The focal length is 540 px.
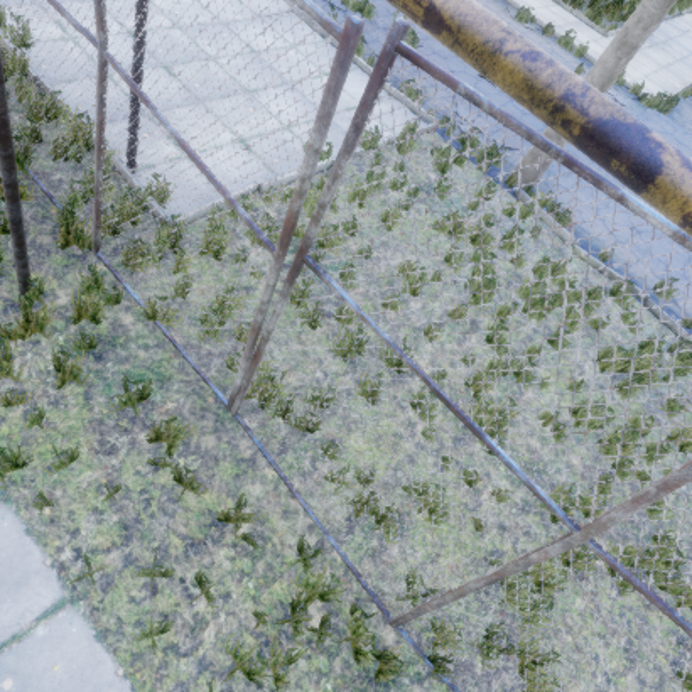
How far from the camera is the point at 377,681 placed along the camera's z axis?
15.4ft

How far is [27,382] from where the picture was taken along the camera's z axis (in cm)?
496

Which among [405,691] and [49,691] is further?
[405,691]

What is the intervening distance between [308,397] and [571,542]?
129 inches

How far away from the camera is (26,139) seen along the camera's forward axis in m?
6.38

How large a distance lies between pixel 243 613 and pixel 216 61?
8.59 m

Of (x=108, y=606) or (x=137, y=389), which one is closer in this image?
(x=108, y=606)

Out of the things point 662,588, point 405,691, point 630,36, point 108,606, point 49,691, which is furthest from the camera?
point 630,36

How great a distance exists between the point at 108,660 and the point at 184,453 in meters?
1.71

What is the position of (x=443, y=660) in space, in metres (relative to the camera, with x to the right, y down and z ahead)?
(0.82, 2.69, 4.85)

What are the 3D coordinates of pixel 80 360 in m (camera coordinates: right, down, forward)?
(-2.65, 0.13, 5.25)

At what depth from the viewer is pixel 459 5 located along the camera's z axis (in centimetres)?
137

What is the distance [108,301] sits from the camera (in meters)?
5.66

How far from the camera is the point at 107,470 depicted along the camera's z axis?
4.80 m

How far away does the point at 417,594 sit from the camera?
4.96m

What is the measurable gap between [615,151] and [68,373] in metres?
4.97

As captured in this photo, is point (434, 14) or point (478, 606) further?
point (478, 606)

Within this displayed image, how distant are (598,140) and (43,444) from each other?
4.94m

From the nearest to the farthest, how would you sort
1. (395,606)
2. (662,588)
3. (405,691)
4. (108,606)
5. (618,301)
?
(108,606) < (405,691) < (395,606) < (662,588) < (618,301)

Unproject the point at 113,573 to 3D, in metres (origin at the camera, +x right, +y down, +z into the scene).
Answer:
(-1.89, 1.82, 4.40)

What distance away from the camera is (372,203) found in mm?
8354

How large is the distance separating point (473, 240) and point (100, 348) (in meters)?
5.79

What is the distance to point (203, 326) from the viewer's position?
5620 millimetres
